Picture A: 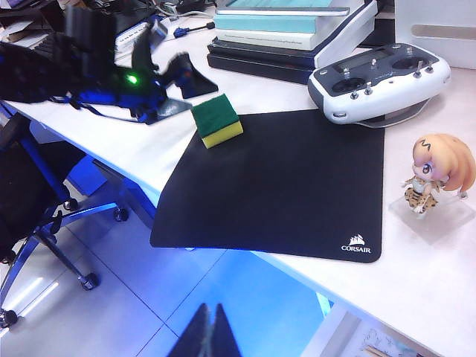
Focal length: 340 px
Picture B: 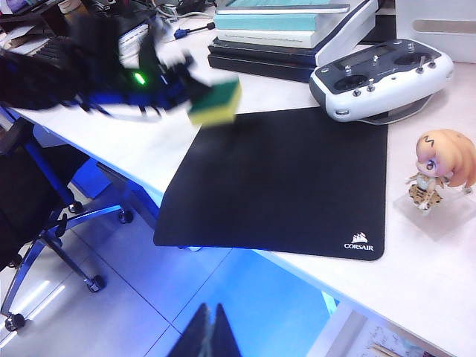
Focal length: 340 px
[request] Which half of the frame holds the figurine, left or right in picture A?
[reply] right
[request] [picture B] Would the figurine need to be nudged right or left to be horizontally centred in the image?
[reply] left
